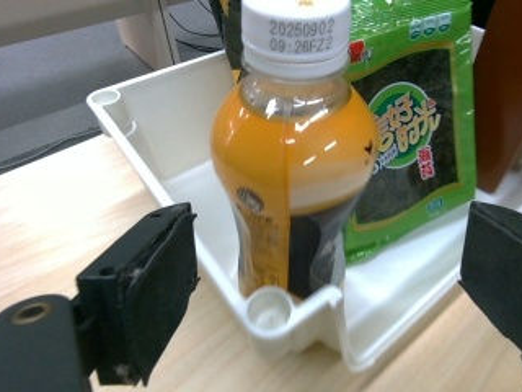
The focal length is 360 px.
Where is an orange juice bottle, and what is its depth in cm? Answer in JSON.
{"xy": [292, 136], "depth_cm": 11.4}
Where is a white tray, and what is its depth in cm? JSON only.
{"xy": [154, 110], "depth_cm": 24.2}
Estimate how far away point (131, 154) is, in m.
0.18
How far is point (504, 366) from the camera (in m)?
0.19
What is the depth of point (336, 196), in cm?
12.5
